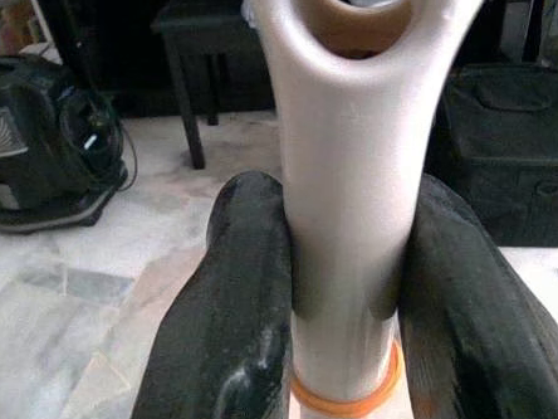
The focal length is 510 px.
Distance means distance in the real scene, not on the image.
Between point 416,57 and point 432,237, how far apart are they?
3.0 centimetres

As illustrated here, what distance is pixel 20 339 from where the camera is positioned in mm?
1075

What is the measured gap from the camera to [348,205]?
71mm

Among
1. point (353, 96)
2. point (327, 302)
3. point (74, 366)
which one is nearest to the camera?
point (353, 96)

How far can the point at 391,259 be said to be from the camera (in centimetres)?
8.1

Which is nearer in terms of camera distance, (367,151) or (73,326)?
(367,151)

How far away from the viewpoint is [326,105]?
62 millimetres

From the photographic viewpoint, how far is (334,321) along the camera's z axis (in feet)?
0.29

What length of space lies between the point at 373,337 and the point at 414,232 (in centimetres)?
2.4

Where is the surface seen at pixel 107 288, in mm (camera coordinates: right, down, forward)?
(-372, 170, 1155)

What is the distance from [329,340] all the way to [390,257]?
0.071 feet

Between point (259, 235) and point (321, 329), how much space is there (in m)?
0.02

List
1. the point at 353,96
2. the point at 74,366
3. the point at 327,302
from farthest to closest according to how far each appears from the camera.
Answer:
the point at 74,366
the point at 327,302
the point at 353,96

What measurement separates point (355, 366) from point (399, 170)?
0.155ft

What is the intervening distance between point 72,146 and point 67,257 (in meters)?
0.26

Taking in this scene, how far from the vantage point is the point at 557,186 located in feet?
3.30

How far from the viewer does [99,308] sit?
1.11 meters

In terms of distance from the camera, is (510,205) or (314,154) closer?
(314,154)

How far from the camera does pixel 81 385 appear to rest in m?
0.98

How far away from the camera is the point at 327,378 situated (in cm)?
10.1

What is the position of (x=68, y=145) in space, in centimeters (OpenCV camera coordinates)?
(-48.5, -15.0, 120.9)

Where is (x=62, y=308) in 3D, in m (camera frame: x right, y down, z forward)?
(-0.455, 0.207, 1.124)
